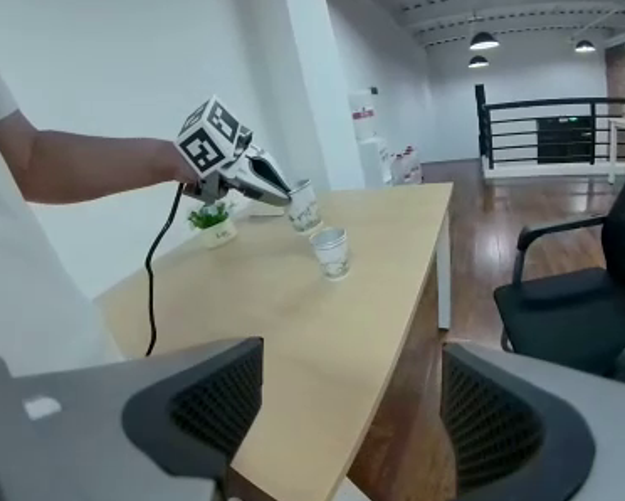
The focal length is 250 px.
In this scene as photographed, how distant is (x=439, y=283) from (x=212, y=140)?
108.4 cm

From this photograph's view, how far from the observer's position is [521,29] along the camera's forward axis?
2.849 meters

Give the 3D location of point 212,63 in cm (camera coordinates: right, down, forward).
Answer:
(-53.6, -92.2, 105.9)

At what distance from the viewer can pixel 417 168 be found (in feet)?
10.641

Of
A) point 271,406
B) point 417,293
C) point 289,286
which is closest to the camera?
point 271,406

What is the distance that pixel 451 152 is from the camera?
480.7 centimetres

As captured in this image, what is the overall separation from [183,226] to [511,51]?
20.791 feet

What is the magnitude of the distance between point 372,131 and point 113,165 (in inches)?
84.01

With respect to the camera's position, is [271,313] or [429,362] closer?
[271,313]

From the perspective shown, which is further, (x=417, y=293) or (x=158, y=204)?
(x=158, y=204)

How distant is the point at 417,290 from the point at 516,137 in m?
4.591

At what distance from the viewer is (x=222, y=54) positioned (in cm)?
108.8

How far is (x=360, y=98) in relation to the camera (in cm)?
188.8

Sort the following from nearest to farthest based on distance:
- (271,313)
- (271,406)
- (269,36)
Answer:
1. (271,406)
2. (271,313)
3. (269,36)

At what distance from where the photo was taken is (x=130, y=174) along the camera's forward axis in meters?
0.311

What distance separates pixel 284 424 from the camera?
0.966 feet

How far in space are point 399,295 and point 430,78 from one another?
590.1 centimetres

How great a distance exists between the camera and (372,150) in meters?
1.999

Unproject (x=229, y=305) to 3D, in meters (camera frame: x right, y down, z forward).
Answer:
(-0.184, 0.122, 0.559)

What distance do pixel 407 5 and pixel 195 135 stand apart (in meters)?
5.306

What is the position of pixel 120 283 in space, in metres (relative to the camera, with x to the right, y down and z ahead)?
(-0.705, 0.133, 0.842)

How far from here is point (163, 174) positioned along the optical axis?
1.122ft

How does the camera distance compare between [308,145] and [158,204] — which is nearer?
[158,204]
